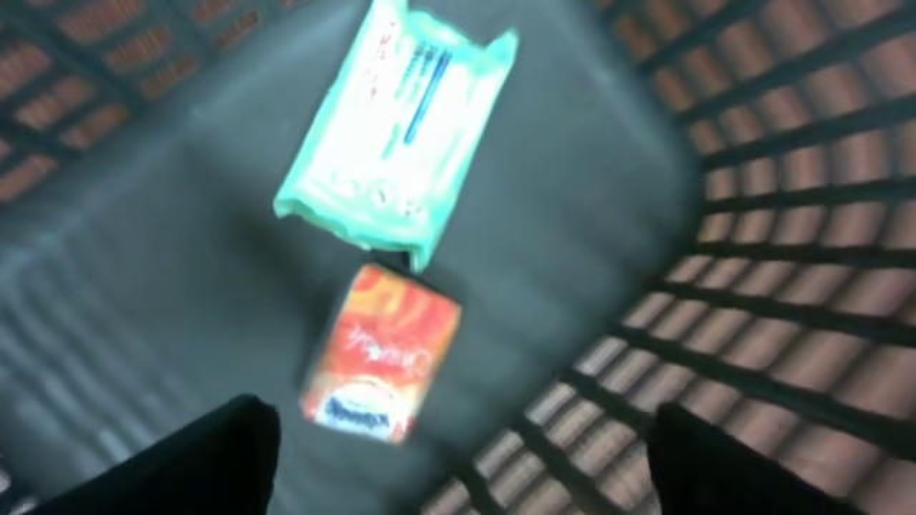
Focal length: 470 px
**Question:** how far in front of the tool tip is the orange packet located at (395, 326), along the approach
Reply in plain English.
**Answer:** In the gripper's forward direction, the gap from the tips to the orange packet located at (395, 326) measures 131 millimetres.

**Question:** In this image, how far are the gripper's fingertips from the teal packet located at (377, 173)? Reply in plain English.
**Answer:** Straight-line range from the fingertips to the teal packet located at (377, 173): 164 millimetres.

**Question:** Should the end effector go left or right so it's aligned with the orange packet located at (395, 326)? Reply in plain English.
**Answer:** The lateral correction needed for the orange packet located at (395, 326) is to the left.

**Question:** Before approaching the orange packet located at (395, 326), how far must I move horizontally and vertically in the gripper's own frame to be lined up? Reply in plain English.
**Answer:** Aligning the claw with the orange packet located at (395, 326) in the gripper's frame takes 33 millimetres left and 66 millimetres down.

